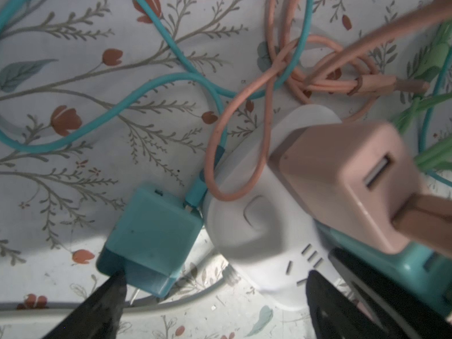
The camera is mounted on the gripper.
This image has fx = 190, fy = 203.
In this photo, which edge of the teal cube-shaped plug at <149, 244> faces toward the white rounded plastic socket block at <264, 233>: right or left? right
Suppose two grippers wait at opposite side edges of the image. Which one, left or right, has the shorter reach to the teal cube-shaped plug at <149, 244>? left
